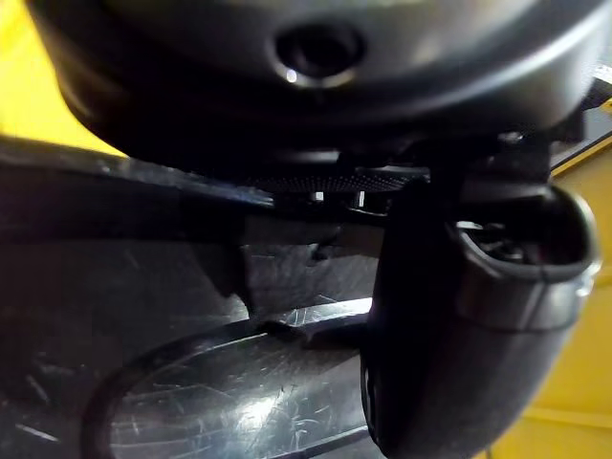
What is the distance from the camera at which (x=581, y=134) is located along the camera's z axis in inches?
1.98

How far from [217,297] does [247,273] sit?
0.035 ft

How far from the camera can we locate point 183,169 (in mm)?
62

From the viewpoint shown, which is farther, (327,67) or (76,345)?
(76,345)

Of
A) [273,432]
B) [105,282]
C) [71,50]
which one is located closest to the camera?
[71,50]

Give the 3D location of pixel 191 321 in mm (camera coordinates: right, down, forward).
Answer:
(-36, 22, 81)

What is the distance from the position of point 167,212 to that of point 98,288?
2.4cm

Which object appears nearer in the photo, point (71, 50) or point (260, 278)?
point (71, 50)

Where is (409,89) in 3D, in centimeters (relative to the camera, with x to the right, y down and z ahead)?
(1.4, -2.3, 4.3)

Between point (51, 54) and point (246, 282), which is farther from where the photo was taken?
point (246, 282)

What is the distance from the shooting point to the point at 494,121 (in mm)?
46

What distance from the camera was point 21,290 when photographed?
0.06 m

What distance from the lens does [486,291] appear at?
4.7 centimetres

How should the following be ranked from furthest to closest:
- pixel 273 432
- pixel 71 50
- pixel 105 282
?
pixel 273 432, pixel 105 282, pixel 71 50

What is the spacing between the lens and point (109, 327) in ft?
0.23

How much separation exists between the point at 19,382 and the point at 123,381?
0.070 ft

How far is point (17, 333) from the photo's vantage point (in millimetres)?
62

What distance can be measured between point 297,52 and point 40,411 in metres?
0.10

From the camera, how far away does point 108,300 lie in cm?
6.9

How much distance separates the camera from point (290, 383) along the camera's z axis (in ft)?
0.33

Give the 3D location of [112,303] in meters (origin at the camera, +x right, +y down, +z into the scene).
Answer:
(-0.051, 0.014, 0.070)

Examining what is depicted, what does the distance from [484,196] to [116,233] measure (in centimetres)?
7.9

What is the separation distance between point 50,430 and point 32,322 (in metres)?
0.03
